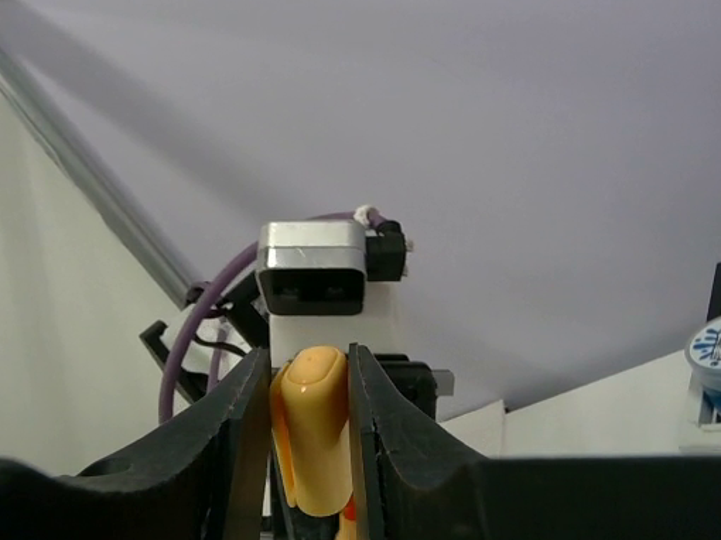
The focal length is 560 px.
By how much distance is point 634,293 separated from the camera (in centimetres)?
66.5

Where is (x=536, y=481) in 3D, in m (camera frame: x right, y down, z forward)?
(0.010, 0.013, 0.033)

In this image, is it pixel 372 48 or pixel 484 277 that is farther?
pixel 484 277

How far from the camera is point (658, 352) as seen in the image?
688 millimetres

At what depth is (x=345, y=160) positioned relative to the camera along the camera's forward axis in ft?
2.244

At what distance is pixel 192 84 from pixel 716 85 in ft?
1.868

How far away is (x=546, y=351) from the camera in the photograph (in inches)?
28.67

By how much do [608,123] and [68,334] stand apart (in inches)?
30.58

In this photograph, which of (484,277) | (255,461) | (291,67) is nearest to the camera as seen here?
(255,461)

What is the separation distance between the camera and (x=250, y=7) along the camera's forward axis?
0.633 metres

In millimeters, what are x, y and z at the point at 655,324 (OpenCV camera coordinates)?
(347, 65, 673)

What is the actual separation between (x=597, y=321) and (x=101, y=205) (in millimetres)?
681

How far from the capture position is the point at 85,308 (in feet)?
2.697

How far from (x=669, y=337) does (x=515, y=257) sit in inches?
7.99

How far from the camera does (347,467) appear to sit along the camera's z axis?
13.8 cm

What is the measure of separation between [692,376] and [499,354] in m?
0.329

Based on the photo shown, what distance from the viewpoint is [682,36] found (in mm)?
545

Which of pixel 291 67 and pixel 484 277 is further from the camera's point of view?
pixel 484 277

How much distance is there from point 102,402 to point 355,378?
0.857 metres

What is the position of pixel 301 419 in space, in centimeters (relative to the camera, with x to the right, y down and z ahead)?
(-1.4, 3.4, 12.8)

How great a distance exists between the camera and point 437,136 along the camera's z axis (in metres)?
0.644

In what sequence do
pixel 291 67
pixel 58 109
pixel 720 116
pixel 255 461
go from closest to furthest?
pixel 255 461 < pixel 720 116 < pixel 291 67 < pixel 58 109

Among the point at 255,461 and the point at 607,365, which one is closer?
the point at 255,461
